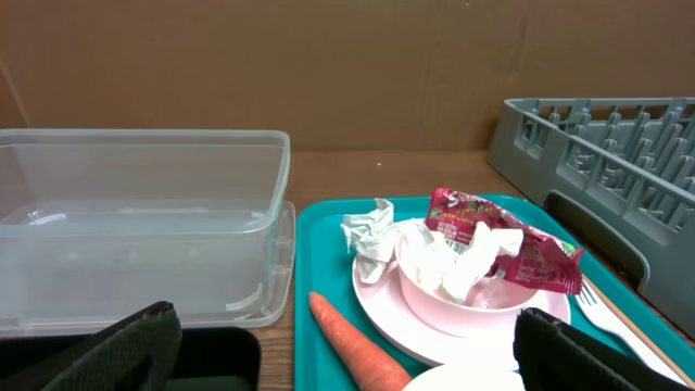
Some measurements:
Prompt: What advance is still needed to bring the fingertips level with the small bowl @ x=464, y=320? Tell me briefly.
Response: About 116 mm.

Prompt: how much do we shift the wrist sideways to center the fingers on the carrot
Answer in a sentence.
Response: My estimate is 22 mm right.

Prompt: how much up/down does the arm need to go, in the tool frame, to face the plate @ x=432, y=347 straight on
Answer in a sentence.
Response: It's 138 mm down.

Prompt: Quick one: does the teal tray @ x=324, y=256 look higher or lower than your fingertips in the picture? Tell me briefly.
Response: The teal tray @ x=324, y=256 is higher in the picture.

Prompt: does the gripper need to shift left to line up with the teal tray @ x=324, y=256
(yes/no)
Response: yes

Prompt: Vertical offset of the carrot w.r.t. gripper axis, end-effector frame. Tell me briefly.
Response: Looks like 133 mm down.

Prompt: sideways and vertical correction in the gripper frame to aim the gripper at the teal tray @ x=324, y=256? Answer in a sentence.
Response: Shift 25 mm left and 146 mm down.

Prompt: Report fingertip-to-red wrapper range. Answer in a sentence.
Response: The red wrapper is 226 mm away.

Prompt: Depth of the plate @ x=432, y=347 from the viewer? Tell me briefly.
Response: Close to 255 mm.

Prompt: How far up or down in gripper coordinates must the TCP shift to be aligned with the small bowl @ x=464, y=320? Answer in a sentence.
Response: It's 118 mm down in the gripper's frame.

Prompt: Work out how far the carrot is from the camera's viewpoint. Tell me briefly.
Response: Depth: 228 mm.

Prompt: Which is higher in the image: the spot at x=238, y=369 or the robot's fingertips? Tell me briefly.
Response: The robot's fingertips are higher in the image.

